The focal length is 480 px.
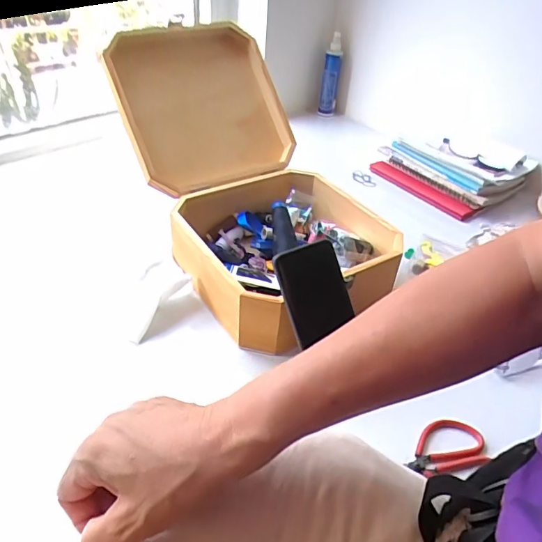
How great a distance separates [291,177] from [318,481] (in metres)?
0.498

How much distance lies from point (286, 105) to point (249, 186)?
2.020 feet

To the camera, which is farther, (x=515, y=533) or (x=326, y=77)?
(x=326, y=77)

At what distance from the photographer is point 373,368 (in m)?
0.279

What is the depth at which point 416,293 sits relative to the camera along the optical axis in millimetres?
299

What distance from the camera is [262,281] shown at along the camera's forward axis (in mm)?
595

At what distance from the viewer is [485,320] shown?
0.933ft

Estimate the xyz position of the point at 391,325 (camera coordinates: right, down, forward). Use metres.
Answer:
(0.073, 0.033, 0.290)

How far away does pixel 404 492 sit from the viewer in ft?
1.105

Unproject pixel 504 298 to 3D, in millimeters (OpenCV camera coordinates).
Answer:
(138, 16, 281)

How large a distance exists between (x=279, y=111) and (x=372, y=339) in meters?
0.547

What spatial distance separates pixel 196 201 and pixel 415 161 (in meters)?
0.452

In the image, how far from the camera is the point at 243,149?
73.7cm

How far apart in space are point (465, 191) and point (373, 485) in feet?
2.093

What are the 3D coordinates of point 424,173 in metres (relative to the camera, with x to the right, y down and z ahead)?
(0.291, -0.185, 0.903)

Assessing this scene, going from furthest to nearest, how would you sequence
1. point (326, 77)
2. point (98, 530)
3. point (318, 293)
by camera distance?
point (326, 77), point (318, 293), point (98, 530)

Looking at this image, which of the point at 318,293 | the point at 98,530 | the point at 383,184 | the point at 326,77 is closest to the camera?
the point at 98,530

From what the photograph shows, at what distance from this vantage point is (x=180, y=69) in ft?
2.250

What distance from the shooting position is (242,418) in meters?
0.272

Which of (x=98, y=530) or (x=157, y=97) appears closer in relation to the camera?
(x=98, y=530)

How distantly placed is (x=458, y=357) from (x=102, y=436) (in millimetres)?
222

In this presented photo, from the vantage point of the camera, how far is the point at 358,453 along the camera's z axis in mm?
349

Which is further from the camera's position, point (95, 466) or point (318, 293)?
point (318, 293)
